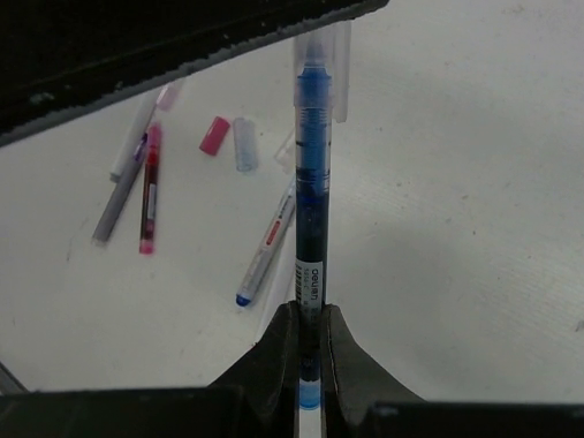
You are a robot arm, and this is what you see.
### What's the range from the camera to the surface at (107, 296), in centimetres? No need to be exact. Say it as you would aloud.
thirty-eight centimetres

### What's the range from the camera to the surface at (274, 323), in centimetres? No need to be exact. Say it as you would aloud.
twelve centimetres

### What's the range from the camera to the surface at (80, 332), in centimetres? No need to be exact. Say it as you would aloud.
thirty-nine centimetres

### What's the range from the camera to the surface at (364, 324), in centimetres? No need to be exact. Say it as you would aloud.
twenty-nine centimetres

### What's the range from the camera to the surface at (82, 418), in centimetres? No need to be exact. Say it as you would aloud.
three centimetres

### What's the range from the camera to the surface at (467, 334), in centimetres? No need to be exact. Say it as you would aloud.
twenty-seven centimetres

